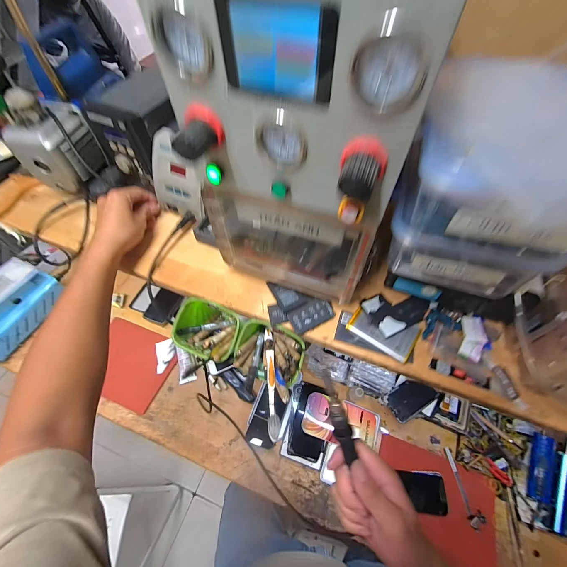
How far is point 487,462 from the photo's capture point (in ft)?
1.952

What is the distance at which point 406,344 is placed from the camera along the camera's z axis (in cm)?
37.3

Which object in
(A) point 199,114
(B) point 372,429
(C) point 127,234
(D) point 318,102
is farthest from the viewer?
(B) point 372,429

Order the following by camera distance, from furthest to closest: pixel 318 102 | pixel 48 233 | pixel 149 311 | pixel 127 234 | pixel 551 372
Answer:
1. pixel 149 311
2. pixel 48 233
3. pixel 127 234
4. pixel 551 372
5. pixel 318 102

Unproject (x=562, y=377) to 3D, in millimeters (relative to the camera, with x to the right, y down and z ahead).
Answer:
(319, 107, 305)

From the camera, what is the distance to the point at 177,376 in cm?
74.2

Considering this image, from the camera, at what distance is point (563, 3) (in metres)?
0.376

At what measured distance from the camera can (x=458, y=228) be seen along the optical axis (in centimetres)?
23.1

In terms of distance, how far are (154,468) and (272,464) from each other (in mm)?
891

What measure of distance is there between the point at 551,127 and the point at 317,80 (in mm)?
162

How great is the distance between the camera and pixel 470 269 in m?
0.289

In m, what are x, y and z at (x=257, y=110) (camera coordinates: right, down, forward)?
(-0.020, -0.137, 0.215)

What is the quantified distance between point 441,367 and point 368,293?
0.139 m

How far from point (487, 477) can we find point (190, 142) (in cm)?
82.1

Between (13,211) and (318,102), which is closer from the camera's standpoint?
(318,102)

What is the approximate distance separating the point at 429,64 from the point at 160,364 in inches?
31.26

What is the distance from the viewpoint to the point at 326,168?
0.756ft

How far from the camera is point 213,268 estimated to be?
1.529ft

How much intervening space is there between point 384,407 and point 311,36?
734mm

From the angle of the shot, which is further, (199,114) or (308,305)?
(308,305)

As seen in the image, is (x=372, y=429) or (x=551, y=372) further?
(x=372, y=429)

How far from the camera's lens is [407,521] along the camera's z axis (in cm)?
27.1

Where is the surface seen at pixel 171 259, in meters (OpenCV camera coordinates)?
(-0.193, -0.042, 0.477)
